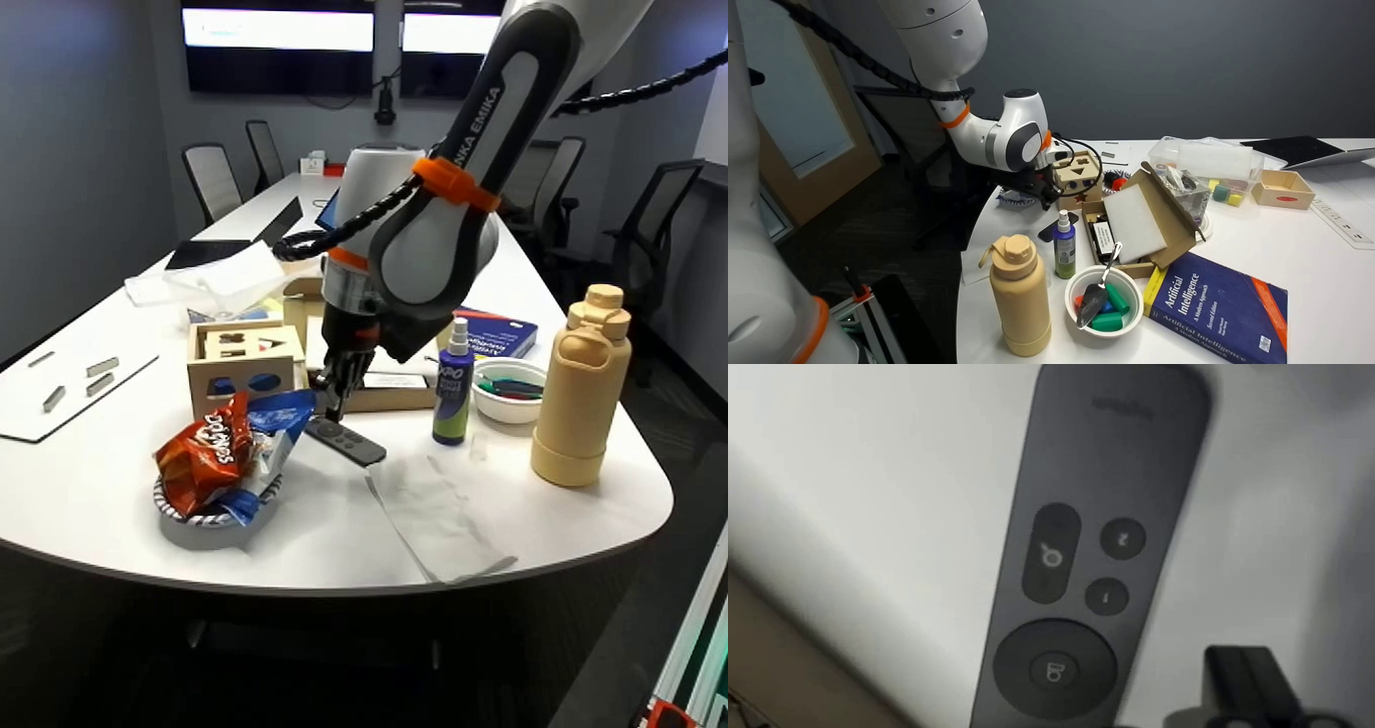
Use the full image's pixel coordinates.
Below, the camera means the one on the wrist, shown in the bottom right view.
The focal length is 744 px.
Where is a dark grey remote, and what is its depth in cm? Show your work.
Pixel: (1094, 550)
Endpoints: (1004, 543), (1161, 575)
Apparent span = √((1161 − 1004)² + (575 − 543)²) = 160 px
Actual span ≈ 4.8 cm
Depth = focal length × actual span / apparent span = 744 × 4.8 / 160 = 22.3 cm
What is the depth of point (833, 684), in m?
0.228
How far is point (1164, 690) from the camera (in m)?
0.253
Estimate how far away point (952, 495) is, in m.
0.215
